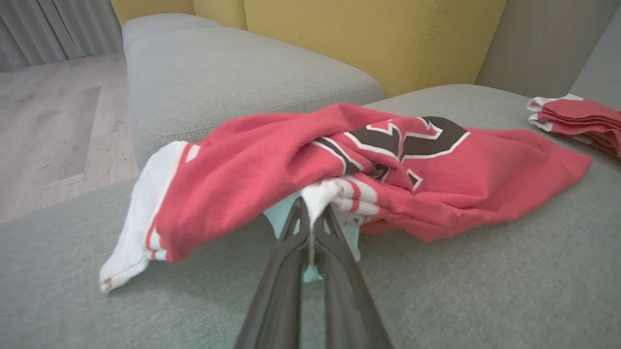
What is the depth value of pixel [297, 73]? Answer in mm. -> roughly 530 mm
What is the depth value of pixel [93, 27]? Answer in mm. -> roughly 2269 mm
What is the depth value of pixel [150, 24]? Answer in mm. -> roughly 1359 mm
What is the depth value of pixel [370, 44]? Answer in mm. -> roughly 626 mm
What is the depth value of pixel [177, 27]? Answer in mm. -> roughly 1214 mm
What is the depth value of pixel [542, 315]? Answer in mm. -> roughly 120 mm
